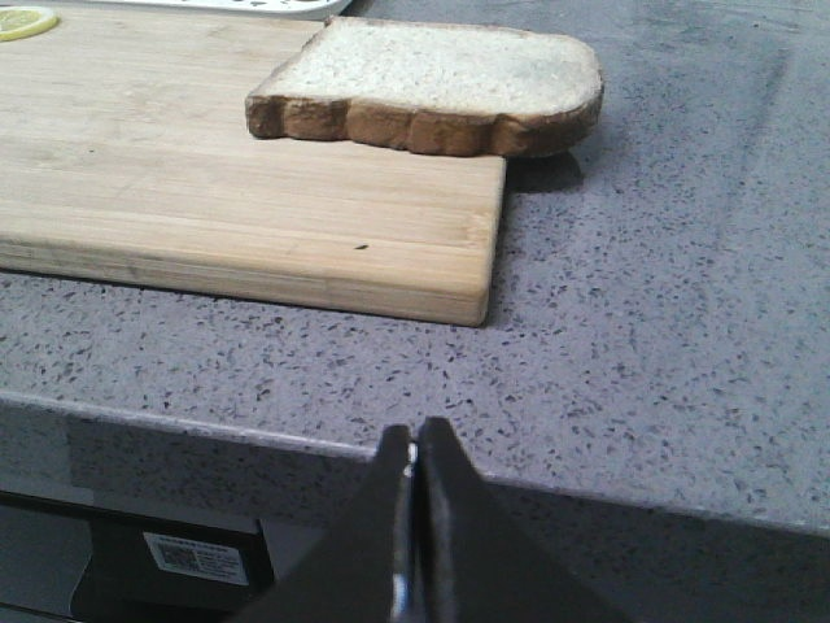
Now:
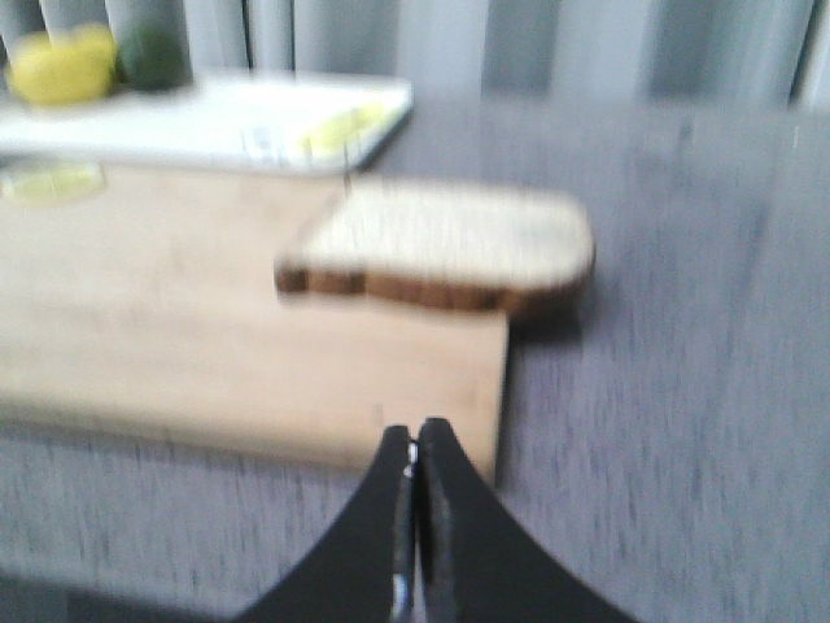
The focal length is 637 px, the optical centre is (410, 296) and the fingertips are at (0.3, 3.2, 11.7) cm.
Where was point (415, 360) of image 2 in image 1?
[402, 197]
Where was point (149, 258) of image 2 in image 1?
[109, 96]
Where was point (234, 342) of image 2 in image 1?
[202, 180]
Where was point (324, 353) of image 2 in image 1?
[302, 191]
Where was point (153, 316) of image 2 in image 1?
[114, 154]
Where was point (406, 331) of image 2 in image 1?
[391, 169]
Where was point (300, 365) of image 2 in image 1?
[275, 202]
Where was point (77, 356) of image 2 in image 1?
[30, 194]
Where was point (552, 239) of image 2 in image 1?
[556, 72]
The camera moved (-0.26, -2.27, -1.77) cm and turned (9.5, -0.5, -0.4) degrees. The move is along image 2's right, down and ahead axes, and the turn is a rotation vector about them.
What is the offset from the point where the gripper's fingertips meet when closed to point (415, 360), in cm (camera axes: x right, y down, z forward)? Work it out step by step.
Same point in image 1: (402, 197)
Lens distortion: small
With the camera's turn undone = (402, 197) rotated by (-9.5, 0.5, 0.4) degrees = (408, 303)
Parallax in y = 303 - 360 = -57 px
Pixels from centre = 303 - 296 = 7 px
Depth = (focal length * move down - pixels from centre * move ahead) / parallax = (637 * (-2.27) - 7 * (-1.77)) / (-57) = (-1445.99 - (-12.39)) / (-57) = -1433.6 / (-57) = 25.2 cm
Right of the camera = (x - centre x) * depth / focal length = (415 - 410) * 25.2 / 637 = 0.2 cm
Down from the camera = (y - centre y) * depth / focal length = (360 - 296) * 25.2 / 637 = 2.5 cm
From the fingertips = (right, down, depth) - fingertips = (0.2, 2.5, 25.2) - (0.3, 3.2, 11.7) = (-0.1, -0.7, 13.5) cm
Between the fingers? no
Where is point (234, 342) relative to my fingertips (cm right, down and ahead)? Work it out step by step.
Same point in image 1: (202, 180)
Lens distortion: small
With the camera's turn undone = (202, 180) rotated by (-9.5, 0.5, 0.4) degrees = (212, 286)
Parallax in y = 286 - 342 = -56 px
Pixels from centre = 286 - 296 = -10 px
Depth = (focal length * move down - pixels from centre * move ahead) / parallax = (637 * (-2.27) - (-10) * (-1.77)) / (-56) = (-1445.99 - 17.7) / (-56) = -1463.69 / (-56) = 26.1 cm
Right of the camera = (x - centre x) * depth / focal length = (234 - 410) * 26.1 / 637 = -7.2 cm
Down from the camera = (y - centre y) * depth / focal length = (342 - 296) * 26.1 / 637 = 1.9 cm
From the fingertips = (right, down, depth) - fingertips = (-7.2, 1.9, 26.1) - (0.3, 3.2, 11.7) = (-7.5, -1.3, 14.4) cm
Between the fingers? no
